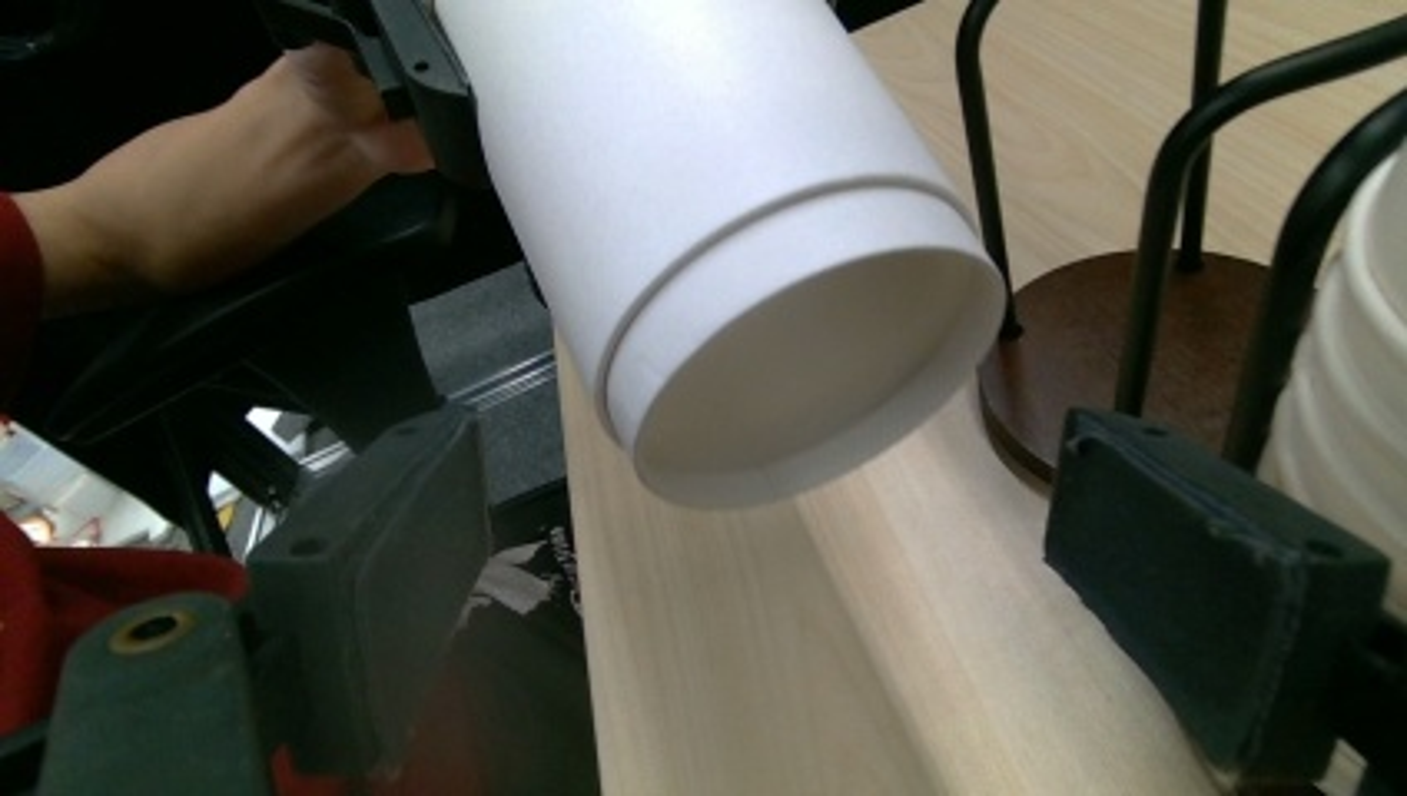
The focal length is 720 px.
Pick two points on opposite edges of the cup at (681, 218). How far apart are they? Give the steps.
Physical size ≈ 6.0 cm
Edge pixels: (541, 281), (905, 119)
Size in the image = √((905 − 541)² + (281 − 119)²) = 398 px
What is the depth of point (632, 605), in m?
0.245
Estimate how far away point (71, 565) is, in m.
0.360
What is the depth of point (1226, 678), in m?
0.069
